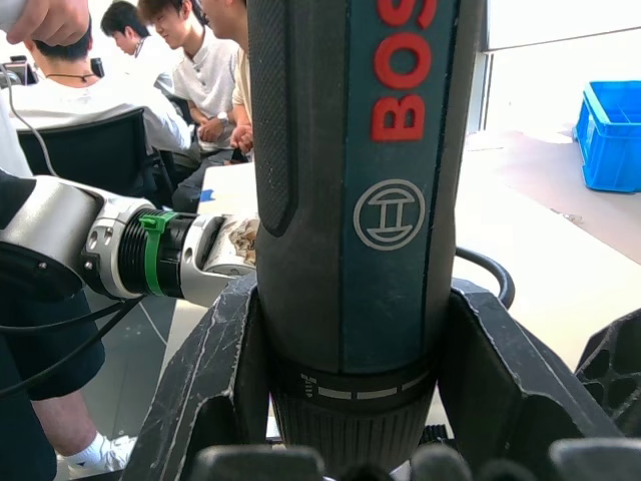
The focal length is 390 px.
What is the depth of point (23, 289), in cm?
24.3
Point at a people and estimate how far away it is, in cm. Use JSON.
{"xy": [203, 77], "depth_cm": 140.8}
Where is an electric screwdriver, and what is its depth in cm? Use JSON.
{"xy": [362, 84], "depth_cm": 5.4}
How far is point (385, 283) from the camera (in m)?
0.063
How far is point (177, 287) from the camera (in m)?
0.247
